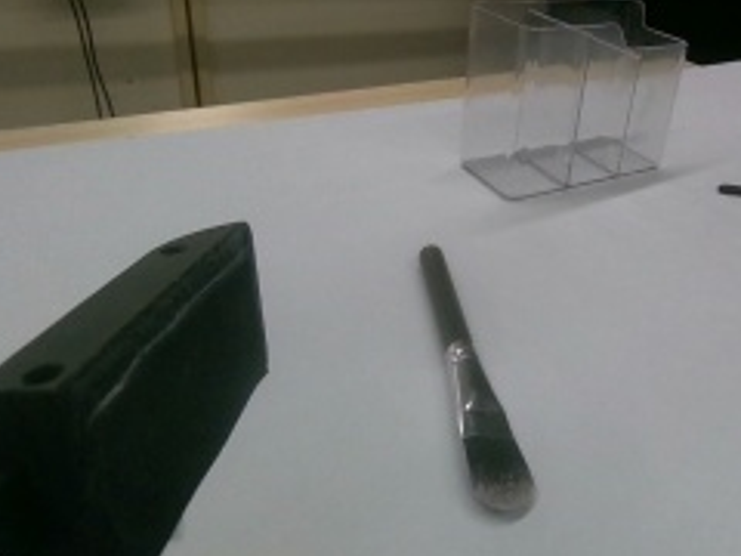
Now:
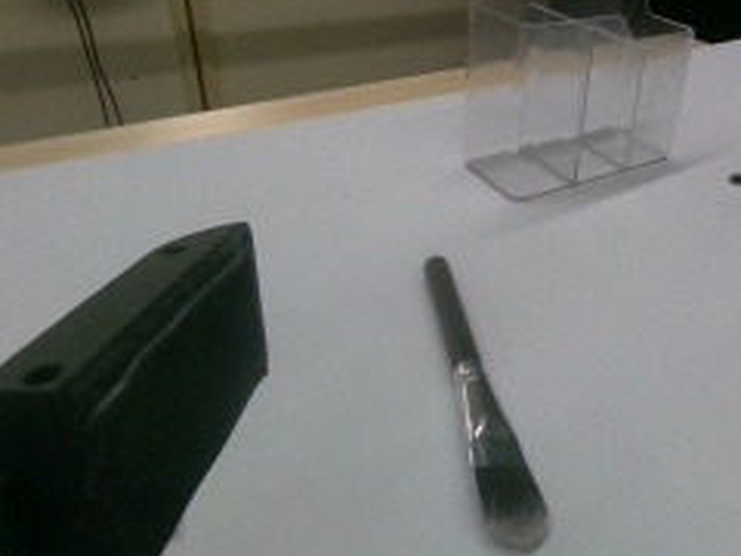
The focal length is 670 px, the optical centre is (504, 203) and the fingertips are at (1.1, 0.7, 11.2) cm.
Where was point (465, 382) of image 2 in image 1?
[457, 361]
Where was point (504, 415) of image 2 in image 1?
[494, 392]
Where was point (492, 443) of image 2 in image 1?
[481, 416]
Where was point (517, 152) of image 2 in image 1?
[512, 156]
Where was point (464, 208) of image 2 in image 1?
[459, 204]
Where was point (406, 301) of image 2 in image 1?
[400, 287]
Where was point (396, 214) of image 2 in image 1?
[392, 208]
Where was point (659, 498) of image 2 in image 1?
[643, 477]
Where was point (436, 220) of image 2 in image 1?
[431, 215]
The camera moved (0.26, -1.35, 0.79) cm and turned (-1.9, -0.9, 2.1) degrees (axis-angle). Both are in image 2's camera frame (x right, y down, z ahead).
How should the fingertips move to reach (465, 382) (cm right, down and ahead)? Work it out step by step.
Match in image 1: (457, 361)
Lens distortion: small
Without the rotation = (457, 361) rotated by (1.9, 0.9, -2.1) degrees = (473, 339)
Parallax in y = 339 - 382 = -43 px
Pixels from centre = 339 - 203 = 136 px
Depth = (focal length * move down - pixels from centre * move ahead) / parallax = (670 * (-1.35) - 136 * 0.79) / (-43) = (-904.5 - 107.44) / (-43) = -1011.94 / (-43) = 23.5 cm
Right of the camera = (x - centre x) * depth / focal length = (465 - 504) * 23.5 / 670 = -1.4 cm
Down from the camera = (y - centre y) * depth / focal length = (382 - 203) * 23.5 / 670 = 6.3 cm
From the fingertips = (right, down, depth) - fingertips = (-1.4, 6.3, 23.5) - (1.1, 0.7, 11.2) = (-2.5, 5.6, 12.3) cm
Is that point where the fingertips would close? no
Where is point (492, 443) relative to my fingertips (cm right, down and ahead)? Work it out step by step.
Match in image 1: (481, 416)
Lens distortion: small
Without the rotation = (481, 416) rotated by (1.9, 0.9, -2.1) degrees = (499, 392)
Parallax in y = 392 - 443 = -51 px
Pixels from centre = 392 - 203 = 189 px
Depth = (focal length * move down - pixels from centre * move ahead) / parallax = (670 * (-1.35) - 189 * 0.79) / (-51) = (-904.5 - 149.31) / (-51) = -1053.81 / (-51) = 20.7 cm
Right of the camera = (x - centre x) * depth / focal length = (492 - 504) * 20.7 / 670 = -0.4 cm
Down from the camera = (y - centre y) * depth / focal length = (443 - 203) * 20.7 / 670 = 7.4 cm
From the fingertips = (right, down, depth) - fingertips = (-0.4, 7.4, 20.7) - (1.1, 0.7, 11.2) = (-1.5, 6.7, 9.5) cm
Is that point where the fingertips would close? no
